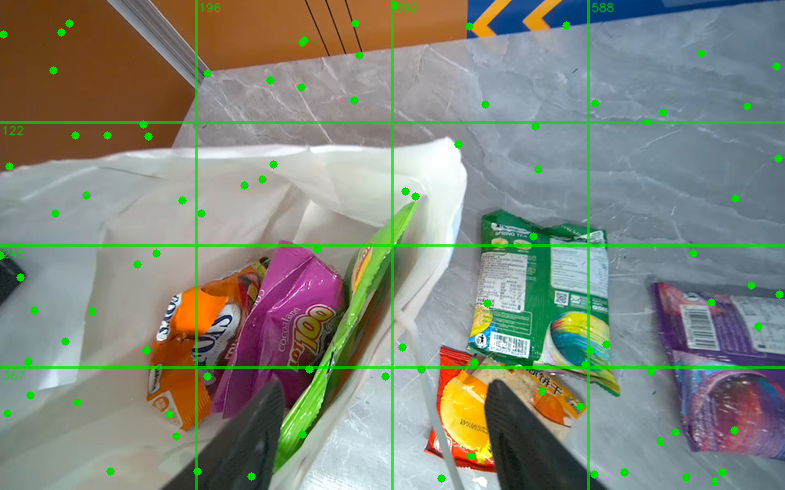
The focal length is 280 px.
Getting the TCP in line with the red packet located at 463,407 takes 8.2 cm right and 17.9 cm down.
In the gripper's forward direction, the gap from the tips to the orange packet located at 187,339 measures 9.8 cm.
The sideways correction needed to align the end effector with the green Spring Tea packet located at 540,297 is 16.3 cm right.
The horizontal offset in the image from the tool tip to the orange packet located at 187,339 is 15.0 cm left.
